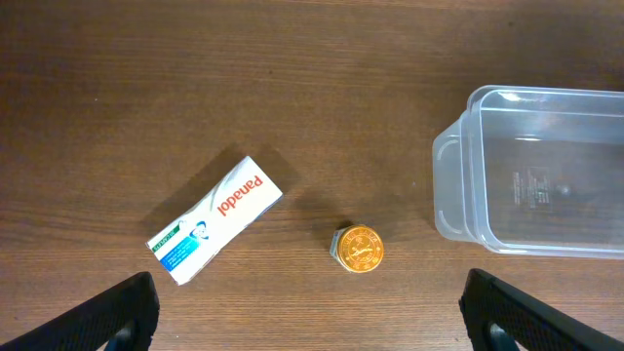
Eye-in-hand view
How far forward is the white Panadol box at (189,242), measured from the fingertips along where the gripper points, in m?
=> Looks like 0.153 m.
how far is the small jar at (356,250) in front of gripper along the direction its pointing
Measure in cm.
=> Around 14.3 cm to go.
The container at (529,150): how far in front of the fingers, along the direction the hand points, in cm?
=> Around 25.7 cm forward.
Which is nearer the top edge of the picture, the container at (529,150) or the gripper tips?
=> The container at (529,150) is nearer the top of the picture than the gripper tips.
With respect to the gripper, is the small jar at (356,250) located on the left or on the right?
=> The answer is right.
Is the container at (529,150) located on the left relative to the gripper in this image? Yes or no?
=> No.
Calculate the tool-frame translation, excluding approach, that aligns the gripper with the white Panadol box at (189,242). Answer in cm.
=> Move the gripper 10.9 cm to the left and 10.3 cm down.
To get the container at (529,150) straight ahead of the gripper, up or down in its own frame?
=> To aim directly at the container at (529,150), the end effector must shift, in its own frame, down.
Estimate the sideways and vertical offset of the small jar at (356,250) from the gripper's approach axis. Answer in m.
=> The in-plane displacement from the gripper axis to the small jar at (356,250) amounts to 0.037 m to the right and 0.102 m down.
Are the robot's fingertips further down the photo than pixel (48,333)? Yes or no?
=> No.
